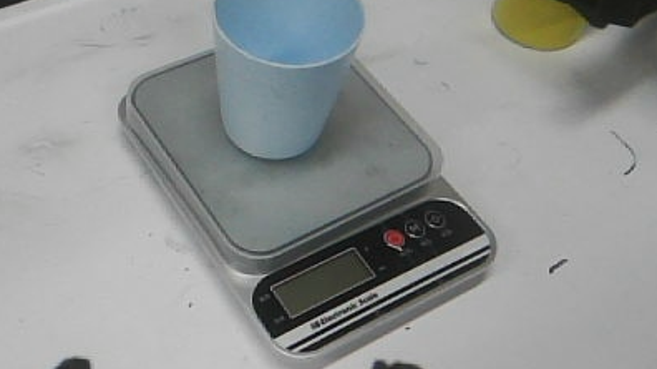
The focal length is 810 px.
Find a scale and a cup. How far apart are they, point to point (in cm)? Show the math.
Scale: pixel (337, 241), depth: about 43.6 cm
Cup: pixel (289, 19), depth: about 43.3 cm
Offset in the image plane: about 12.1 cm
Depth offset = 43.6 - 43.3 = 0.3 cm
Total distance = sqrt(offset in the image plane^2 + depth offset^2) = sqrt(12.1^2 + 0.3^2) = 12.1 cm
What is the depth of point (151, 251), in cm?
45.1
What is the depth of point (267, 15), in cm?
43.0
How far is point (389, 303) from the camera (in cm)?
42.3
